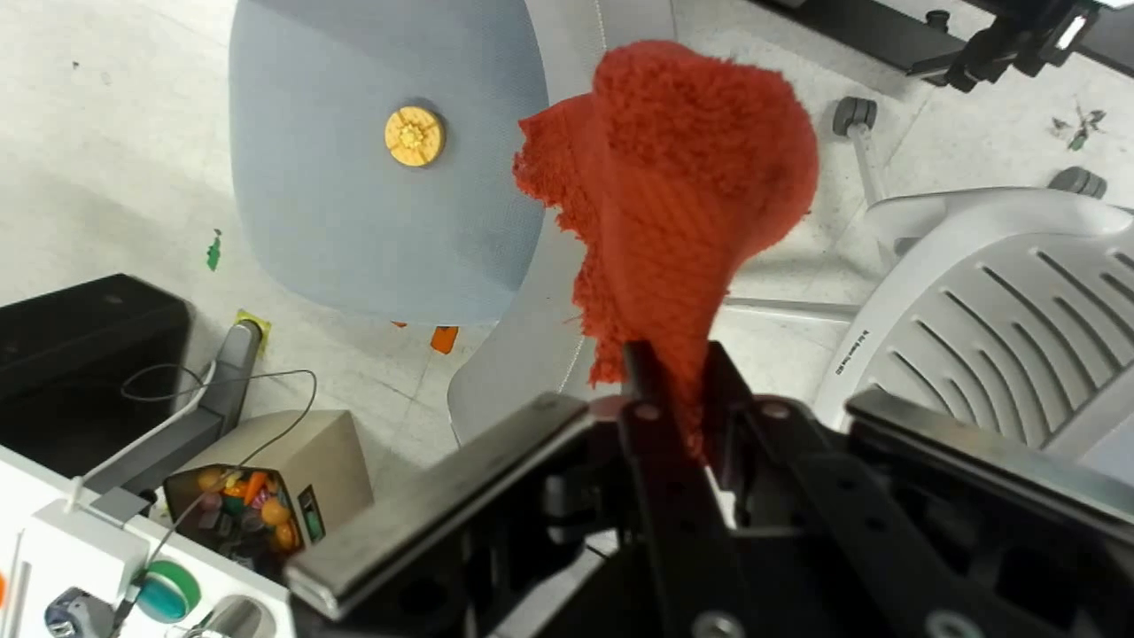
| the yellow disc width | 7 centimeters |
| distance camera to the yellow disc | 81 centimeters |
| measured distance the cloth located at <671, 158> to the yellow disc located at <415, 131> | 73 centimeters |
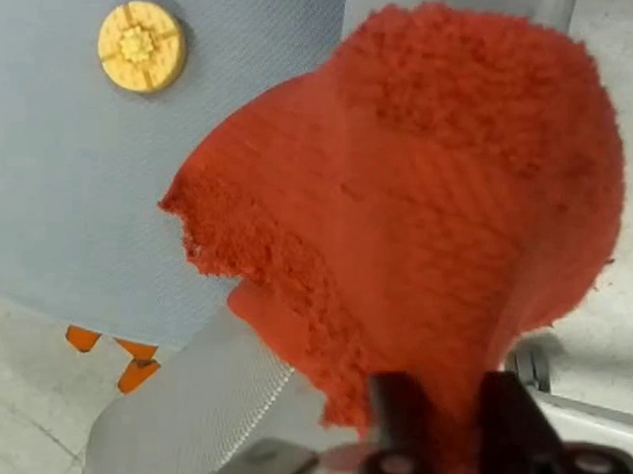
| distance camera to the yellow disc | 71 centimeters |
